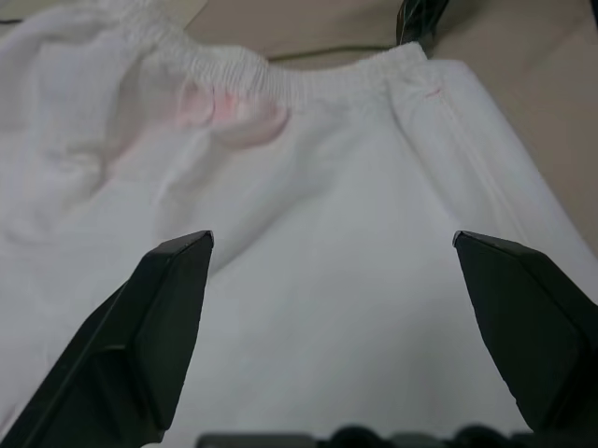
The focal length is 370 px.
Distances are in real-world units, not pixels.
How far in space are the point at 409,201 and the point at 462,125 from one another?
67mm

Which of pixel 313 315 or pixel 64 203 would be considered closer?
pixel 313 315

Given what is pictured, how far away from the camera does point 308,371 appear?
14.6 cm

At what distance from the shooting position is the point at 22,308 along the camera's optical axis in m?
0.181

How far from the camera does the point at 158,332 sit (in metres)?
0.066

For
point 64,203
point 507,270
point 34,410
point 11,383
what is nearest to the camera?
point 34,410

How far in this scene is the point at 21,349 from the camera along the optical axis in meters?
0.168

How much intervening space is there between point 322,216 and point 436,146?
3.23 inches

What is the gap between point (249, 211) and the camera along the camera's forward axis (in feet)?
0.660

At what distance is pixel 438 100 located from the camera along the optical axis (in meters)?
0.240

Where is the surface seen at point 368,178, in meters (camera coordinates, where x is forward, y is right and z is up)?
(0.206, 0.039, 0.026)

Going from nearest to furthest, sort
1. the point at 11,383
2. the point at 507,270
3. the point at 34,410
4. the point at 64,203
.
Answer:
the point at 34,410 → the point at 507,270 → the point at 11,383 → the point at 64,203

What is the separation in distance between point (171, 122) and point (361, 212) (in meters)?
0.145

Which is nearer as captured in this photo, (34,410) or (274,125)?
(34,410)

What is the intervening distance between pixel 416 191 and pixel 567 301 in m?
0.136

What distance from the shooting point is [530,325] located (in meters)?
0.072

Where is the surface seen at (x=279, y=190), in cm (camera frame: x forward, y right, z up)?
(20.8, -1.1, 1.9)

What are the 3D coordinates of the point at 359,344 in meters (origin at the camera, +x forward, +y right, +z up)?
(0.150, 0.024, -0.049)

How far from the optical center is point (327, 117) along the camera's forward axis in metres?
0.241

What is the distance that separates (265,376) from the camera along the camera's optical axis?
14.6 cm

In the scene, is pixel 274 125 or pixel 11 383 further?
pixel 274 125

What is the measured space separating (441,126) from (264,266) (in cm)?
13.8

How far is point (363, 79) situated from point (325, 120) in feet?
0.183
